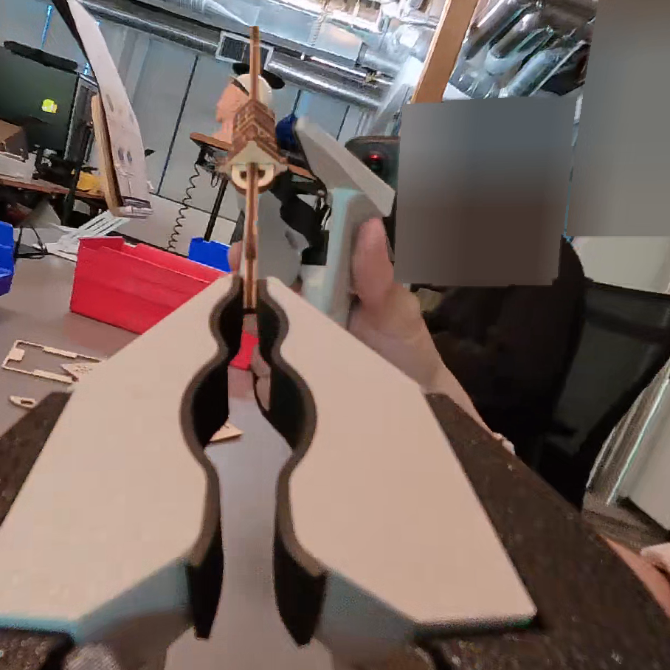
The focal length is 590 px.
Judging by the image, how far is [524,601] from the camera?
0.069 metres

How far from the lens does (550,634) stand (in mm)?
67

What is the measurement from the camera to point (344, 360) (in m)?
0.106

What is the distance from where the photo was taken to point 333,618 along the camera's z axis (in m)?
0.070

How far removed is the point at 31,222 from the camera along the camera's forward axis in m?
3.944

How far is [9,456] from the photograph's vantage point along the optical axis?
0.078m

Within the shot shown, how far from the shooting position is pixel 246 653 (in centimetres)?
27.8

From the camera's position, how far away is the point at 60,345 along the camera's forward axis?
2.016 ft

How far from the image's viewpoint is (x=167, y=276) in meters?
0.775
